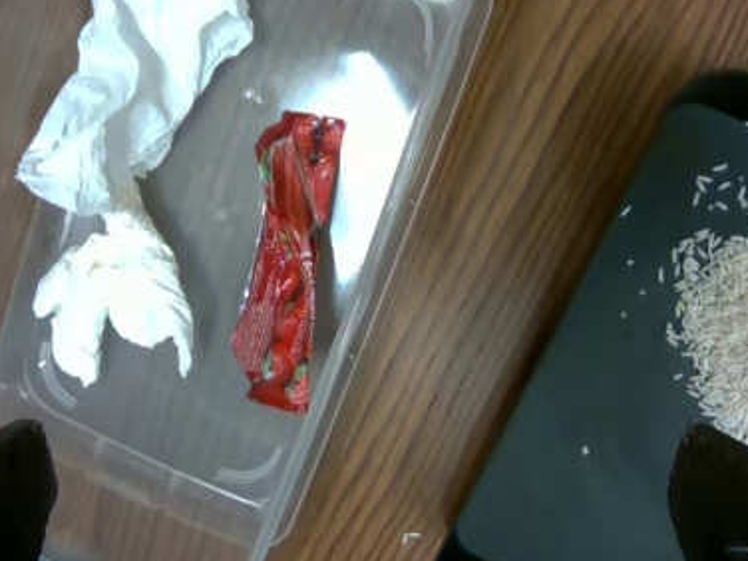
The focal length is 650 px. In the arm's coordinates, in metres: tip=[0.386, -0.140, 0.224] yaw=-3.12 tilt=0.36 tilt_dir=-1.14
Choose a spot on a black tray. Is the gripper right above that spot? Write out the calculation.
Black tray: at (565, 518)
Spot straight below the gripper: (431, 246)
Offset right in the picture ~ 0.068 m
Offset up in the picture ~ -0.135 m
Picture right, in the arm's axes = (cos(yaw), sin(yaw)) = (cos(-3.12), sin(-3.12)) = (-1.000, -0.022)
Picture up, in the arm's axes = (-sin(yaw), cos(yaw)) = (0.022, -1.000)
Move = offset right * picture right + offset up * picture up = 0.068 * (-1.000, -0.022) + (-0.135) * (0.022, -1.000) = (-0.071, 0.134) m
Goal = tip + move = (0.386, -0.140) + (-0.071, 0.134) = (0.315, -0.006) m
Length of the move = sqrt((-0.071)**2 + 0.134**2) = 0.152 m
Lined up (within 0.02 m)? 0.152 >= 0.02, so no
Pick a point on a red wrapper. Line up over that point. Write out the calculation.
Red wrapper: at (299, 144)
Spot straight below the gripper: (431, 246)
Offset right in the picture ~ -0.062 m
Offset up in the picture ~ 0.050 m
Picture right, in the arm's axes = (cos(yaw), sin(yaw)) = (cos(-3.12), sin(-3.12)) = (-1.000, -0.022)
Picture up, in the arm's axes = (-sin(yaw), cos(yaw)) = (0.022, -1.000)
Move = offset right * picture right + offset up * picture up = -0.062 * (-1.000, -0.022) + 0.050 * (0.022, -1.000) = (0.063, -0.049) m
Goal = tip + move = (0.386, -0.140) + (0.063, -0.049) = (0.449, -0.189) m
Length of the move = sqrt(0.063**2 + (-0.049)**2) = 0.080 m
Lined up to begin with (within 0.02 m)? 0.080 >= 0.02, so no
